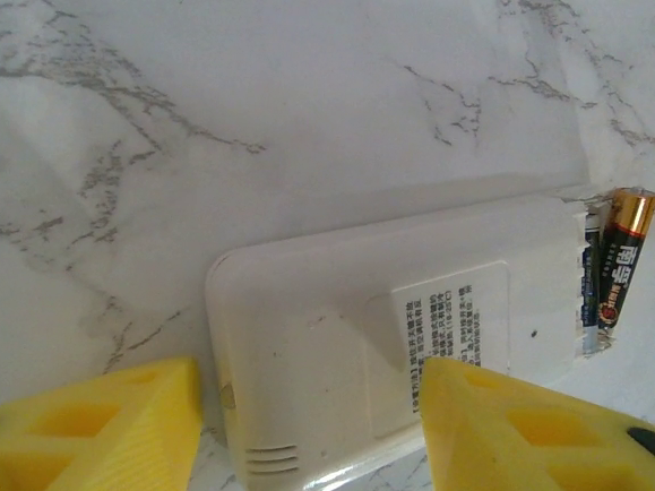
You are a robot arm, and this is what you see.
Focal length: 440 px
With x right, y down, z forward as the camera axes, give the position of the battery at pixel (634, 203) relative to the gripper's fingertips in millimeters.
(90, -40, 27)
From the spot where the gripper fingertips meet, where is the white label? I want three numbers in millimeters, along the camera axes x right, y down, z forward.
(31, -13, 3)
